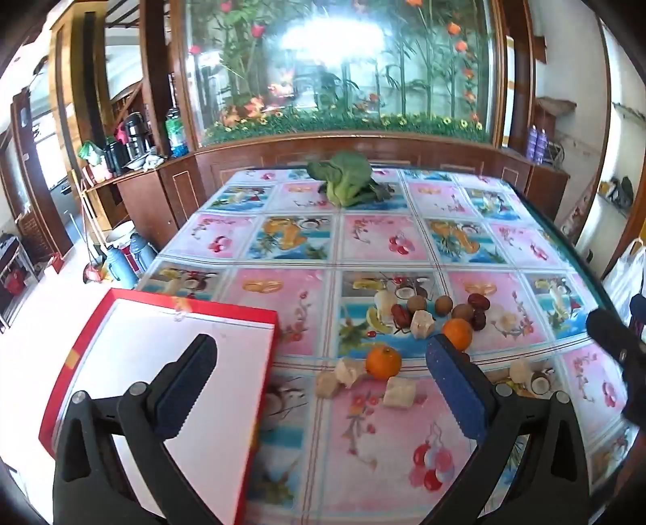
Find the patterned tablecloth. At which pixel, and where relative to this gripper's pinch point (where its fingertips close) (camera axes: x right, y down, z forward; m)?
[379, 242], offset (0.087, -0.070, 0.225)

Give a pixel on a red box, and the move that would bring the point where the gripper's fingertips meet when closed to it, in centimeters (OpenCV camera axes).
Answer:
(151, 343), offset (-18.9, 5.2, 9.2)

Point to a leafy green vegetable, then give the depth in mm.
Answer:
[342, 177], 414 mm

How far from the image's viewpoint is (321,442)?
16.1 cm

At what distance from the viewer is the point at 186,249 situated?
363 mm

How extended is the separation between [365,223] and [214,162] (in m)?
1.155

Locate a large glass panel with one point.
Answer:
(338, 73)

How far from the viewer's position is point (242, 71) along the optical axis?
3.076ft

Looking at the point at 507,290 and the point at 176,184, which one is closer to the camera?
the point at 507,290

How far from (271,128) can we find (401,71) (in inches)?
29.49

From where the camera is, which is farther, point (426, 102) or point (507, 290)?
point (426, 102)

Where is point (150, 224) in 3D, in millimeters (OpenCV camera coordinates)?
(-1083, -267, 1308)

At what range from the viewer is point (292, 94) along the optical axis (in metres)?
1.025

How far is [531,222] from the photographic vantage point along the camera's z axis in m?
0.395

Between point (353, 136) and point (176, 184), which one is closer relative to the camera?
point (353, 136)

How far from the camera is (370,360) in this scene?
0.636ft

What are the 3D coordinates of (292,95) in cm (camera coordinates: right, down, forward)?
(-14.1, -85.8, 102.9)

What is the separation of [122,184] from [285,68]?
1154mm

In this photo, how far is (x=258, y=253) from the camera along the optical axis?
0.352 meters

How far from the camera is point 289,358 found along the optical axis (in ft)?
0.737

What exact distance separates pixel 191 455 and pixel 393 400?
0.175m
